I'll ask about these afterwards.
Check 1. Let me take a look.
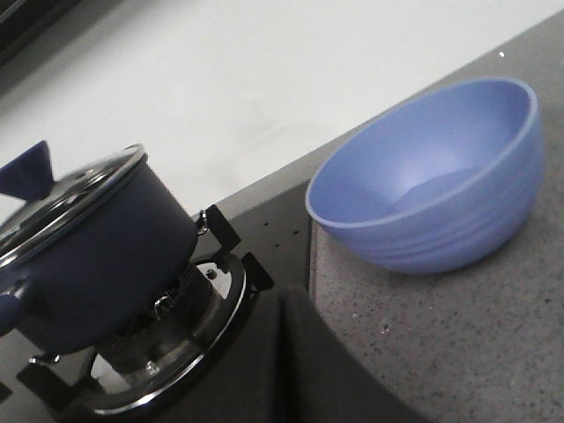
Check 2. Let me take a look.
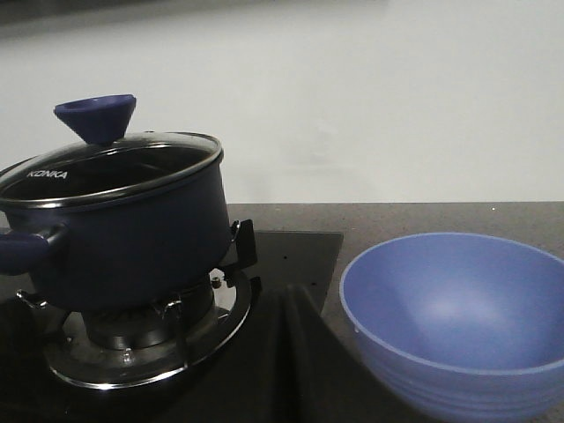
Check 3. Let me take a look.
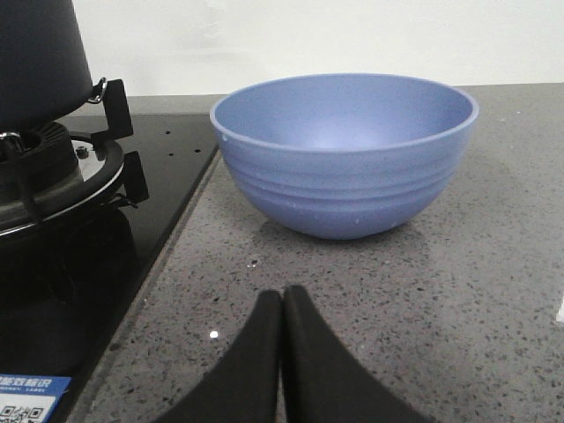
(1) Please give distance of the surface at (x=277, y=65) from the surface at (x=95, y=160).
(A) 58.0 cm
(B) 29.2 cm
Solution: B
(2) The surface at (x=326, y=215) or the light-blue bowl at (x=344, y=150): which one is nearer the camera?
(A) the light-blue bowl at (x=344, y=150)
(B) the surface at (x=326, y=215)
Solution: A
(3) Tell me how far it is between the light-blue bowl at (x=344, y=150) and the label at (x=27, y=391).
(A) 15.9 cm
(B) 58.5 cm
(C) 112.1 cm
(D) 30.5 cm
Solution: A
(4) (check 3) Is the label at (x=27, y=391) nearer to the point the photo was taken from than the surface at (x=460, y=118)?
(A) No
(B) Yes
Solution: B
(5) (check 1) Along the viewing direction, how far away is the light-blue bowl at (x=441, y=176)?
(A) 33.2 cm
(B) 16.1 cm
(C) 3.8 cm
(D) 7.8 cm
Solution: A
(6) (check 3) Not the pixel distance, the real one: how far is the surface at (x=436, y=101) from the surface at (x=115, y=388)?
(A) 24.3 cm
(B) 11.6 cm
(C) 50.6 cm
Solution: A
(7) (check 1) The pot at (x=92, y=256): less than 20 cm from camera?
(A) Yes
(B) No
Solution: B
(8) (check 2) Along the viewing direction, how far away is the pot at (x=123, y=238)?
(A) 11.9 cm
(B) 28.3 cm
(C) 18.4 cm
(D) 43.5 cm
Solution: B
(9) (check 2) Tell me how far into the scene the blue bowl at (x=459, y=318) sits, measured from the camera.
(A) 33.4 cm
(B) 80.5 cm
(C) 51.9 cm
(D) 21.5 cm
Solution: A
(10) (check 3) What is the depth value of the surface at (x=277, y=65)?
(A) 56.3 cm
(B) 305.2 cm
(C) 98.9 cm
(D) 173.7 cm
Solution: A
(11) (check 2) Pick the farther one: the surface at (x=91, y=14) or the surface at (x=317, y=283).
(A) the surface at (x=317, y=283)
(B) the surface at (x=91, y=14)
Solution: B
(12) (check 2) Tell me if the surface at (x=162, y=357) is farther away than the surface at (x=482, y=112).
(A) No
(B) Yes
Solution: A
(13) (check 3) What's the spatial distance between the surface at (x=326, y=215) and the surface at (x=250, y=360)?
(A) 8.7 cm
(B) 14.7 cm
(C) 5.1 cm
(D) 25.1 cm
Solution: B
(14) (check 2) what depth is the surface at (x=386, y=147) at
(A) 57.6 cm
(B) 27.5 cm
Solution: A
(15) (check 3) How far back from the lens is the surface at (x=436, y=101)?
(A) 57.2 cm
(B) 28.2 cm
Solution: B
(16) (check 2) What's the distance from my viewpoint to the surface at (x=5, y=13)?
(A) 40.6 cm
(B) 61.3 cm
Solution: B
